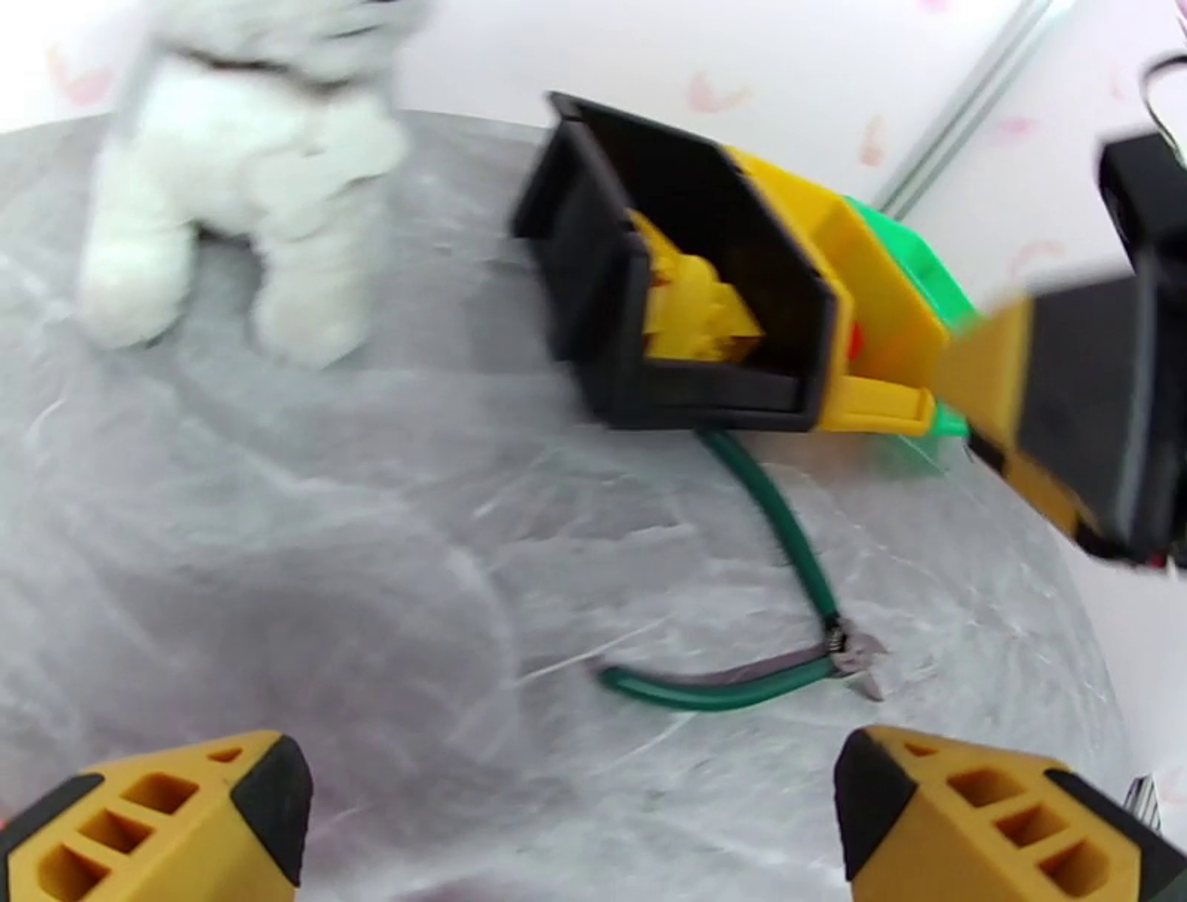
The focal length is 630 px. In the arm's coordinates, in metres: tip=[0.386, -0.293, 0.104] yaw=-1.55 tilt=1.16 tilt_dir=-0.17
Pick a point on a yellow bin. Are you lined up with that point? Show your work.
Yellow bin: pixel (813, 220)
Going straight down, the gripper lands at: (451, 807)
Gap right in the picture ≈ 0.202 m
Gap up in the picture ≈ 0.364 m
Picture right, in the arm's axes = (cos(yaw), sin(yaw)) = (cos(-1.55), sin(-1.55)) = (0.021, -1.000)
Picture up, in the arm's axes = (-sin(yaw), cos(yaw)) = (1.000, 0.021)
Move = gap right × picture right + gap up × picture up = 0.202 × (0.021, -1.000) + 0.364 × (1.000, 0.021) = (0.368, -0.194) m
Target = tip + move = (0.386, -0.293) + (0.368, -0.194) = (0.754, -0.487) m
Distance to move = √(0.368² + (-0.194)²) = 0.416 m
Lined up (within 0.02 m)? 0.416 ≥ 0.02, so no
